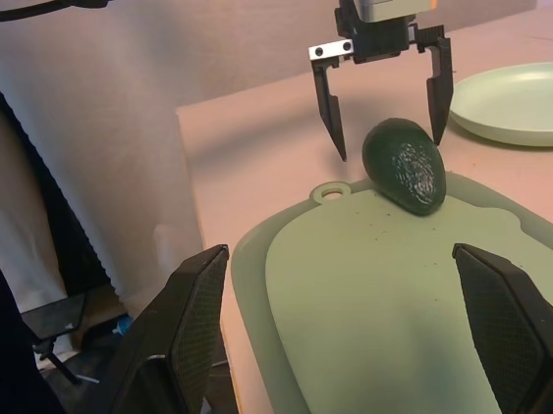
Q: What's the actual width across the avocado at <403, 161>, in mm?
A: The avocado at <403, 161>: about 58 mm.
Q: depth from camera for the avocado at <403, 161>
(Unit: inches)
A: Somewhere near 12.2 in.
